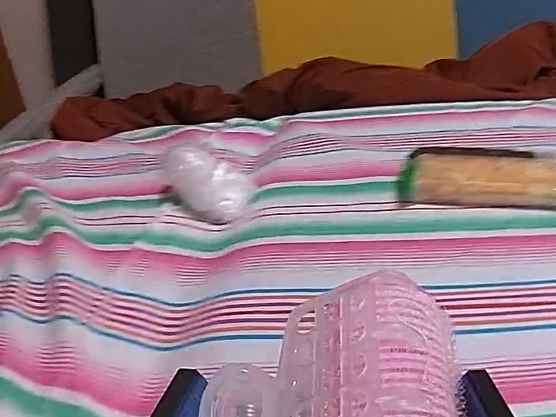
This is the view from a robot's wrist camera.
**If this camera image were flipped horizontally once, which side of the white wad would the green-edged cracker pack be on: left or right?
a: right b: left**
b

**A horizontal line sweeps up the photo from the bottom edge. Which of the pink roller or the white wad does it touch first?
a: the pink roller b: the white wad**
a

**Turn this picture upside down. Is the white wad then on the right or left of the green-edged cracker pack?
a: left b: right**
b

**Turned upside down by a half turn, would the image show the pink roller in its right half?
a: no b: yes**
a

